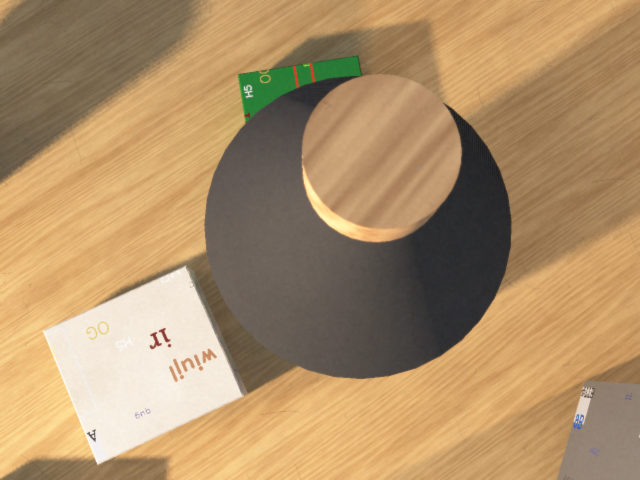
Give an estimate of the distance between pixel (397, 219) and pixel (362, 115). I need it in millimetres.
21 mm
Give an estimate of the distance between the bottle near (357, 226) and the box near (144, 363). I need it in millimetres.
300 mm
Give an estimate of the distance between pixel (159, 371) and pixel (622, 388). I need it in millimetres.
238 mm
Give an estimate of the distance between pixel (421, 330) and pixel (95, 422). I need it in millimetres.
267 mm
